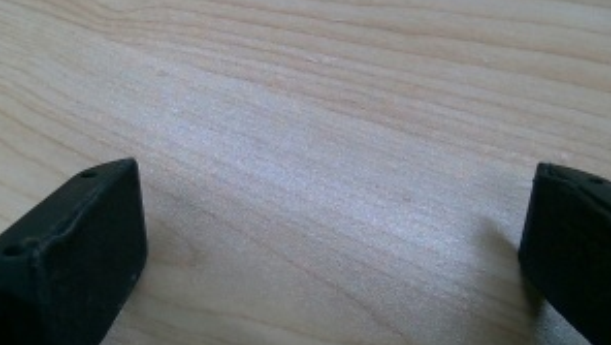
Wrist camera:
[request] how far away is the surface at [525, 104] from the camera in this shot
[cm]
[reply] Maybe 11.9 cm.
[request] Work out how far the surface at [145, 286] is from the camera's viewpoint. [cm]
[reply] Its depth is about 9.6 cm.
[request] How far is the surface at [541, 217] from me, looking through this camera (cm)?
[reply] About 8.4 cm.
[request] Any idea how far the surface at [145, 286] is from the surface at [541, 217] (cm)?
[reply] It comes to 8.1 cm.
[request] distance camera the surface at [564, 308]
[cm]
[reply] Looks like 7.9 cm.
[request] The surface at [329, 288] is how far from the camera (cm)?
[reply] Depth: 9.7 cm.
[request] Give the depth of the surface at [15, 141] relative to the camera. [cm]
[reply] I'd estimate 11.1 cm.
